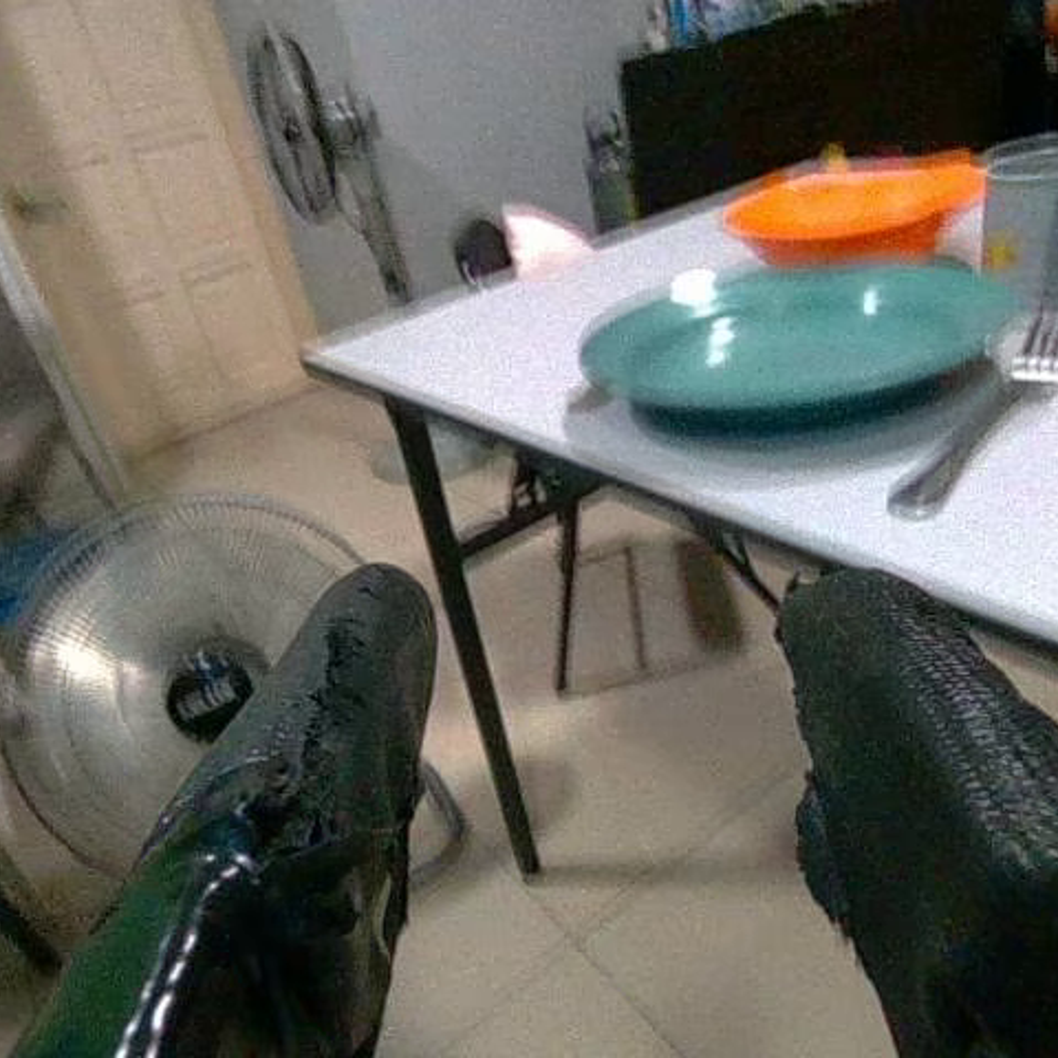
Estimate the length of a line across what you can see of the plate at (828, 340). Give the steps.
True span ~ 21.0 cm
Endpoints: (584, 345), (985, 338)
Span in the image = sqrt((985 - 584)**2 + (345 - 338)**2) = 401 px
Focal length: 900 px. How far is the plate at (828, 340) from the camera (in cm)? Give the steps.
Depth = focal length * true span / span in the image = 900 * 21.0 / 401 = 47.1 cm
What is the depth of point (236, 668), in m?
0.978
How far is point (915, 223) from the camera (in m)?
0.543
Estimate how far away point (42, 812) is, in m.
0.884
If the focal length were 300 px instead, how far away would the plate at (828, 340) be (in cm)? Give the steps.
Depth = focal length * true span / span in the image = 300 * 21.0 / 401 = 15.7 cm
